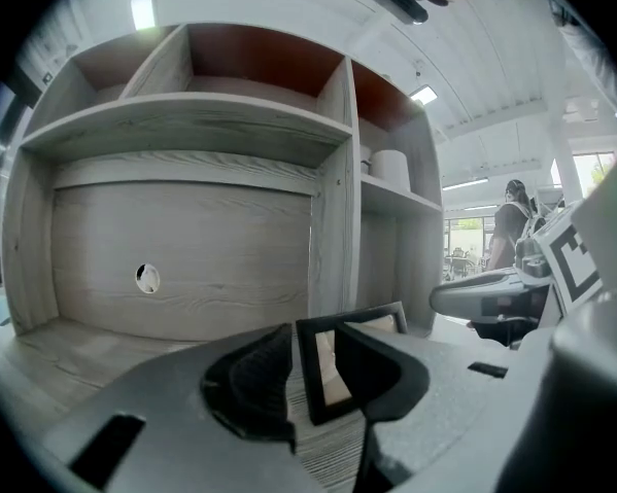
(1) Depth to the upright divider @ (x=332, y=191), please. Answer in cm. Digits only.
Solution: 23.0
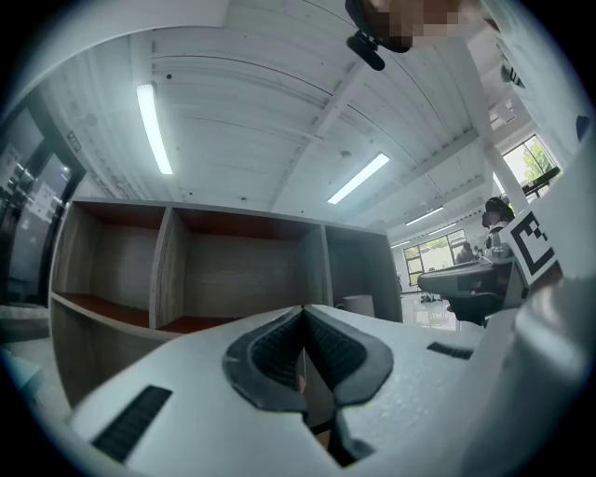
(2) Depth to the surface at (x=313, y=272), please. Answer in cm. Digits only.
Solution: 32.5
